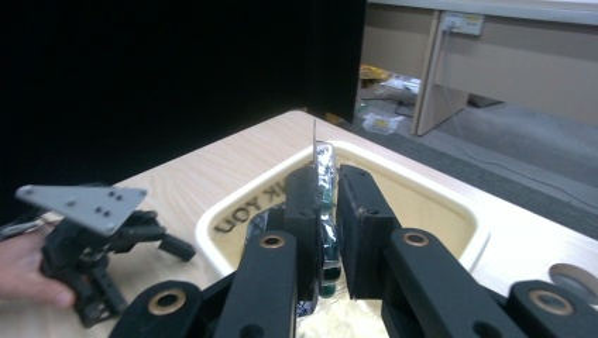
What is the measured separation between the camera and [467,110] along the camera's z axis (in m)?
2.083

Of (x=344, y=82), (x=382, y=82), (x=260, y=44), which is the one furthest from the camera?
(x=382, y=82)

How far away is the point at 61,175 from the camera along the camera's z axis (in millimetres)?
807

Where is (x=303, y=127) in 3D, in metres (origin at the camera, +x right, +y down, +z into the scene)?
(0.011, -0.085, 0.629)

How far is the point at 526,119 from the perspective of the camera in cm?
196.5

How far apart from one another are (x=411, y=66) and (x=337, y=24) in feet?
1.758

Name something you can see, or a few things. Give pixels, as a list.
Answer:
- blister pack (325,204)

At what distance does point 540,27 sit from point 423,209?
1.406 meters

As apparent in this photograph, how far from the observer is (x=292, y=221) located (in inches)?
3.19

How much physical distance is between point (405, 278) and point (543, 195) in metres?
1.739

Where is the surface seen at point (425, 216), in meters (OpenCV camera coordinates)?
(0.102, 0.038, 0.247)

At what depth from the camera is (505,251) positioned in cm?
36.7

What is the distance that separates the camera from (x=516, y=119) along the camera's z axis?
1.969 metres

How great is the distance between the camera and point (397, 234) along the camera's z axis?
2.99 inches

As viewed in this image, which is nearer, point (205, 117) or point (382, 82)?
point (205, 117)

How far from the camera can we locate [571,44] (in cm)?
115.6

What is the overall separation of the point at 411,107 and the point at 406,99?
6.7cm

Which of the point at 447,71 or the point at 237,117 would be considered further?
the point at 447,71
